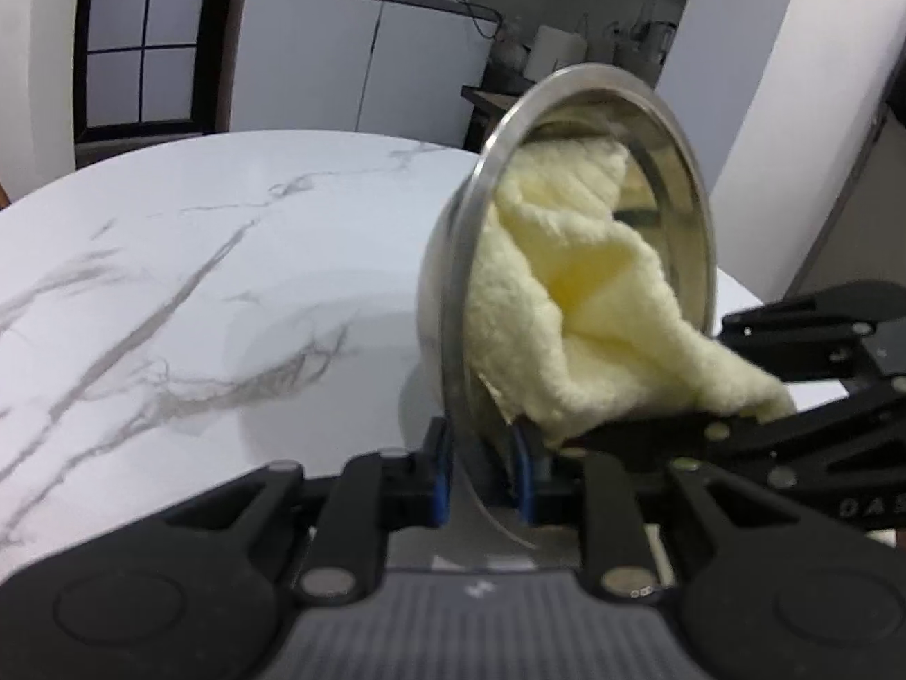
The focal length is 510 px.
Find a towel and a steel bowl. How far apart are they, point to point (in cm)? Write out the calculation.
Towel: pixel (578, 335), depth ≈ 13.7 cm
Steel bowl: pixel (586, 100), depth ≈ 14.8 cm
Offset across the image ≈ 7.3 cm
Depth offset = 14.8 - 13.7 = 1.1 cm
Distance = √(offset across the image² + depth offset²) = √(7.3² + 1.1²) = 7.4 cm
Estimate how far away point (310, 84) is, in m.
1.589
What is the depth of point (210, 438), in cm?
15.0
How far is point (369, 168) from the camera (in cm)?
35.9
